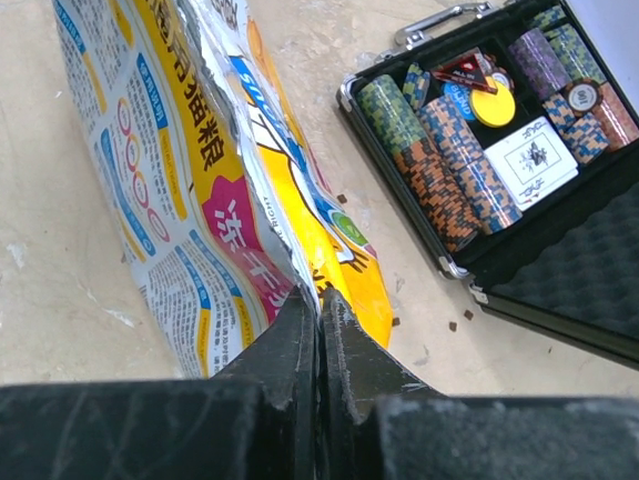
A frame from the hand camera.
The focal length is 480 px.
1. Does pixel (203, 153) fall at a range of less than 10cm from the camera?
Nope.
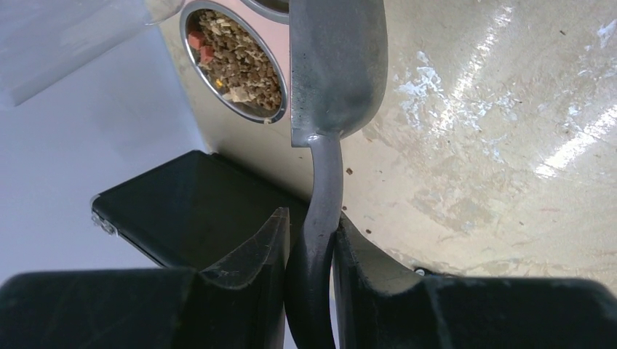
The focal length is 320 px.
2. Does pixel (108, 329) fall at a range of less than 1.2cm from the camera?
Nope.
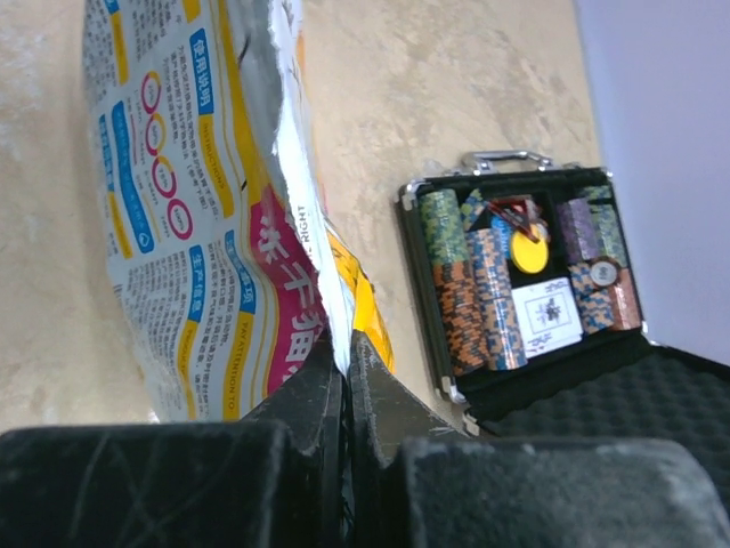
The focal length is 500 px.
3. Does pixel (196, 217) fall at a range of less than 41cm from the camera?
Yep.
